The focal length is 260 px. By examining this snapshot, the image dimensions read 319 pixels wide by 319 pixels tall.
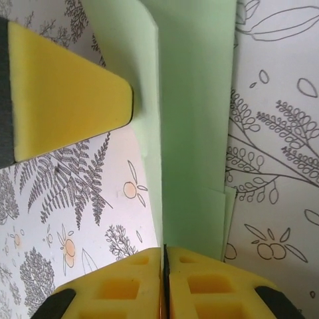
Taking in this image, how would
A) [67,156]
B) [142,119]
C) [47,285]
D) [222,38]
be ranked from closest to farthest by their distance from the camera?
1. [222,38]
2. [142,119]
3. [67,156]
4. [47,285]

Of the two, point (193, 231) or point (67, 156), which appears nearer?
point (193, 231)

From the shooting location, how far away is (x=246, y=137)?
0.085 metres

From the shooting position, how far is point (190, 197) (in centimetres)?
9.7

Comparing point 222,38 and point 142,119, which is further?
point 142,119

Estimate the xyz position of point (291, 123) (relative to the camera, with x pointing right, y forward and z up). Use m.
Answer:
(0.039, 0.076, 0.011)

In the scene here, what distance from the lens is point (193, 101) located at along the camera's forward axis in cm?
9.4

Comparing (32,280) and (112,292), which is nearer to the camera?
(112,292)

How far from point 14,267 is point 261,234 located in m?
0.216

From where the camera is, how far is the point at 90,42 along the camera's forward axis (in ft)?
0.451

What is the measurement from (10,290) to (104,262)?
147mm

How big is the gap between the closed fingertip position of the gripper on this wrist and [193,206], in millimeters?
21

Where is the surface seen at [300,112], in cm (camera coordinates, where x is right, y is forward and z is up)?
(4.1, 7.4, 1.4)

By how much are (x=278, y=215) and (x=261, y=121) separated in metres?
0.030

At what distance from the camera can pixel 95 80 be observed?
8.1cm

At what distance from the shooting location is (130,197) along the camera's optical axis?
4.78 inches

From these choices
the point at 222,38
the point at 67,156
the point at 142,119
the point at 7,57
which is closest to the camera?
the point at 7,57

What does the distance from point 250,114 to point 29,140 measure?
66 millimetres

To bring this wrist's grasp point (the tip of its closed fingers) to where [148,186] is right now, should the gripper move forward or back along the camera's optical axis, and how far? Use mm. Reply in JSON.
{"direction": "forward", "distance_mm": 19}

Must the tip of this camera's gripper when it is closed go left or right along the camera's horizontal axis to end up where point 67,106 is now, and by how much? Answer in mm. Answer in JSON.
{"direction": "left", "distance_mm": 28}

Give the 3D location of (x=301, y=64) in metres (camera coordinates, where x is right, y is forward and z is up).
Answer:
(0.041, 0.073, 0.027)

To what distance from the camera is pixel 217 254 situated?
3.63 inches

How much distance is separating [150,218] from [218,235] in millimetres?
34

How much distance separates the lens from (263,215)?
3.23 inches

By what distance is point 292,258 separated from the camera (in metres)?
0.077

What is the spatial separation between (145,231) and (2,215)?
17.6cm

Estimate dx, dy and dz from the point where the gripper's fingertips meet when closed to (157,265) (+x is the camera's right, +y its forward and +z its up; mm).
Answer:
(-2, -19, 5)
